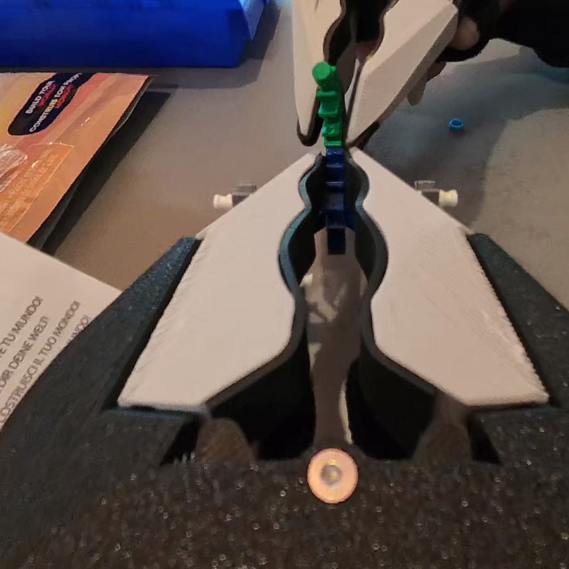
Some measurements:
Input: How far apart are the blue toy construction connector near <334, 208> and the spot at pixel <164, 128> in real space, point to point, in centimetres?
Output: Around 21.2 cm.
Input: In three-dimensional space, how far apart are the spot at pixel <186, 345> and the spot at pixel <382, 297>, in centimetres?
Output: Around 3.5 cm.
Input: Compared with the spot at pixel <186, 345>, is the blue toy construction connector near <334, 208> farther from the camera? Answer yes or no.
Output: Yes.
Input: How far does the spot at pixel <382, 297> lie from the point of view of this shot, in centimetres?
Output: Around 8.0 cm.
